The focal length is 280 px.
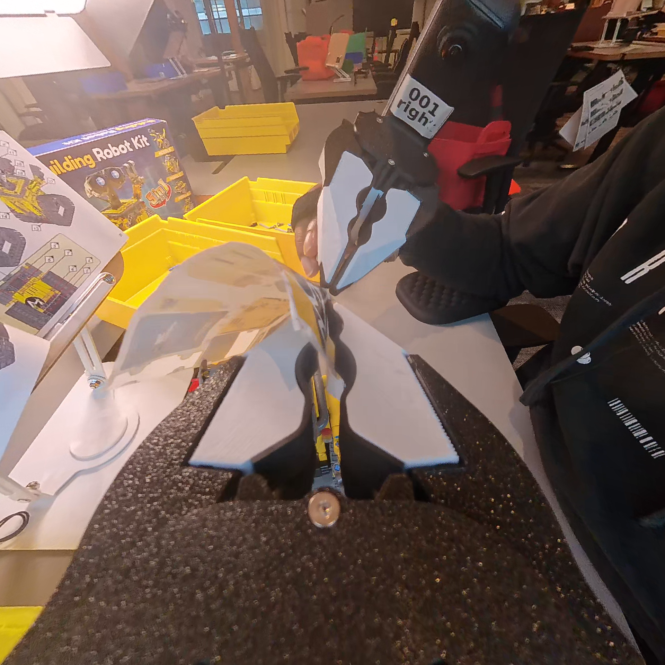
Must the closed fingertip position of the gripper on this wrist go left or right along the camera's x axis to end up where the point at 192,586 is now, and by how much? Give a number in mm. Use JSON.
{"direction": "left", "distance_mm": 22}

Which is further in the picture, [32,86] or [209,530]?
[32,86]

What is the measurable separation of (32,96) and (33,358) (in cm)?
52.6

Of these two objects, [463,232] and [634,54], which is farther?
[634,54]

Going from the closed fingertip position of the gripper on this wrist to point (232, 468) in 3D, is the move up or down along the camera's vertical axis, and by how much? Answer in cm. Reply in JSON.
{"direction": "down", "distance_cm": 4.5}

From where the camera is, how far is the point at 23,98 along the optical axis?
425 mm

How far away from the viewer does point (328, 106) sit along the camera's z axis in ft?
4.460

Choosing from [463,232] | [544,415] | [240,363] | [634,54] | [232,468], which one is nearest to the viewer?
[232,468]

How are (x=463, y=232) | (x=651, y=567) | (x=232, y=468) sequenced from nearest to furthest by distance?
(x=232, y=468) < (x=651, y=567) < (x=463, y=232)

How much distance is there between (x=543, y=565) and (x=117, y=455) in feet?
1.363

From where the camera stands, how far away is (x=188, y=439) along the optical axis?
69 mm

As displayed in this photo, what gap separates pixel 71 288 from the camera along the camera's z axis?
10.37 inches

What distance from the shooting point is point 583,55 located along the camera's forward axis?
229.3cm

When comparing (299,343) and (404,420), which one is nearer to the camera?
(404,420)

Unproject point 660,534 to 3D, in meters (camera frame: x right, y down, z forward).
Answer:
(0.243, 0.150, 0.206)

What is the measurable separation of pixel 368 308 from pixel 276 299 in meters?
0.396

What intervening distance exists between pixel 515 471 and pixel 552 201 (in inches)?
15.20

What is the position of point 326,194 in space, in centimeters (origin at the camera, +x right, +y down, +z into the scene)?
(-0.4, -8.3, 16.7)

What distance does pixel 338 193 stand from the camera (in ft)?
0.556

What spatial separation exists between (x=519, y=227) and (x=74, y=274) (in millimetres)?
504

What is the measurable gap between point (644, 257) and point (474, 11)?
0.787 feet

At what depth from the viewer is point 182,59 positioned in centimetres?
142.4

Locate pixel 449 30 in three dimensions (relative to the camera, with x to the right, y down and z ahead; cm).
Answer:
(6.4, -16.7, 15.4)

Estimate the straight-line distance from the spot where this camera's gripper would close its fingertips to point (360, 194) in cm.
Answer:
8.2

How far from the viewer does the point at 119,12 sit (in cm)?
43.8

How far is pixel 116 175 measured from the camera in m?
0.515

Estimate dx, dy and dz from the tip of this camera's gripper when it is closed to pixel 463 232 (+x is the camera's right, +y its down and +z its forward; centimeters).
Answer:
(17.3, -11.7, 21.5)
